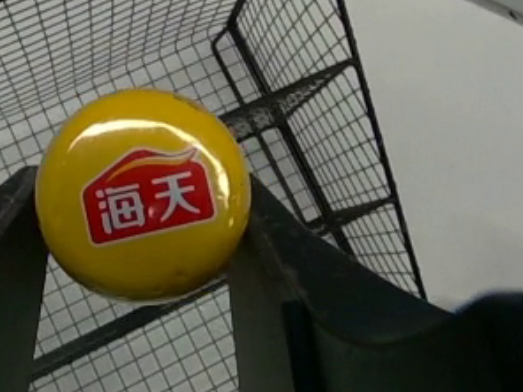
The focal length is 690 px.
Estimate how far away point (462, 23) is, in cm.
57.3
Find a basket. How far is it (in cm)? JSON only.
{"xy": [218, 9], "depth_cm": 50.6}
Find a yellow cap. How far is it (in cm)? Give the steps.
Position in the image: (144, 186)
Endpoints: (36, 195), (250, 195)
Size in pixels = 250 - 36 = 214 px
Actual size: about 3.4 cm
Depth = focal length * actual size / size in pixels = 690 * 3.4 / 214 = 11.0 cm
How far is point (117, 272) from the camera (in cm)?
10.7
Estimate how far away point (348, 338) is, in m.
0.057
